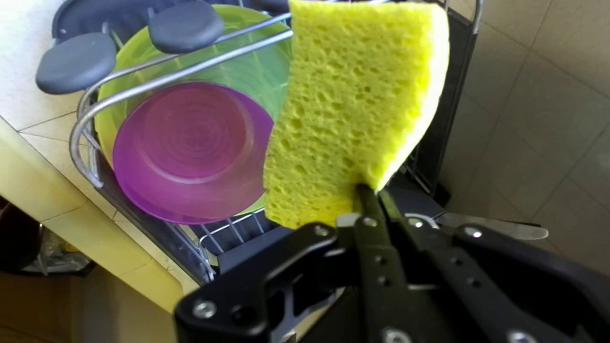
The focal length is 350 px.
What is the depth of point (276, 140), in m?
0.17
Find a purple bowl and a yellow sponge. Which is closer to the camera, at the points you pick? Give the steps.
Purple bowl: at (190, 143), depth ~ 29.9 cm
Yellow sponge: at (352, 100), depth ~ 14.7 cm
Depths: 14.7 < 29.9
Closer to the camera: yellow sponge
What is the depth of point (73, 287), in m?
1.24
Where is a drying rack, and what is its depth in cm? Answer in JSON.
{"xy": [186, 27], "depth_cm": 18.5}
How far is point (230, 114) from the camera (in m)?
0.30
